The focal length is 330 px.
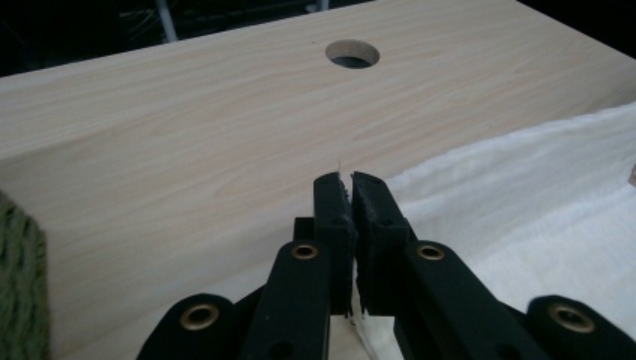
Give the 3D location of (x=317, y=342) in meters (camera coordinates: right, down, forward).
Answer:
(0.000, 0.025, 0.050)

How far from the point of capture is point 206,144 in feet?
0.708

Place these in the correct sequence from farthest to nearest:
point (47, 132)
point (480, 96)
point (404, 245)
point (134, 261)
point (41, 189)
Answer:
point (480, 96), point (47, 132), point (41, 189), point (134, 261), point (404, 245)

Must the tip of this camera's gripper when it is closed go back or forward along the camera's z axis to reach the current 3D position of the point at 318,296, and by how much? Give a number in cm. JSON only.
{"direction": "back", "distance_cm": 5.4}

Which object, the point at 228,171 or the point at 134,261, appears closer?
the point at 134,261

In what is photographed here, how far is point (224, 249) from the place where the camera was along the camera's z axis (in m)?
0.170

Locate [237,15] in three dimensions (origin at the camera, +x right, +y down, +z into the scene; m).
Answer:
(-0.418, -0.854, 1.681)

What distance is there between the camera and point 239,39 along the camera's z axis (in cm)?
29.9

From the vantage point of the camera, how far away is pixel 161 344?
0.051 metres

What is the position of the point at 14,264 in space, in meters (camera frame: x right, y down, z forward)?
(-0.127, 0.035, 0.135)

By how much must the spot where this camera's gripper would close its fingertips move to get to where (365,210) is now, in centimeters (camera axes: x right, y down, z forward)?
(0.3, 0.1, -2.8)

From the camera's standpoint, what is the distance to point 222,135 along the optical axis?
0.727ft

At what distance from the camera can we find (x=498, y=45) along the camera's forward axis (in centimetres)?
31.9

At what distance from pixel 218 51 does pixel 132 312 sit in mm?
221

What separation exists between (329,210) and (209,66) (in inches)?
9.06

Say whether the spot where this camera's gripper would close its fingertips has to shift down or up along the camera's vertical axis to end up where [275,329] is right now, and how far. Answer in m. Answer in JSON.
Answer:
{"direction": "down", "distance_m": 0.016}

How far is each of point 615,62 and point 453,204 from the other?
28.1cm

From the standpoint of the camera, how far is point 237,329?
0.189ft

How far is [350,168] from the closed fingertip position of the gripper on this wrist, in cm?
9.8

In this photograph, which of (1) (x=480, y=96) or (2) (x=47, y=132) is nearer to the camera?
(2) (x=47, y=132)

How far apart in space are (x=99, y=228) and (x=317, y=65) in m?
0.201

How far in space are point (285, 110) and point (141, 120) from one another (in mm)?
101

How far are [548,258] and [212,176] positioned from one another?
0.198 meters

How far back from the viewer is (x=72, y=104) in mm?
234

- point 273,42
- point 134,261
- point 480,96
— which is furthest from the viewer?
point 273,42

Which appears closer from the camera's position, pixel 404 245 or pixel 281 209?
pixel 404 245

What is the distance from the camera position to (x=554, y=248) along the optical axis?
7.15 inches
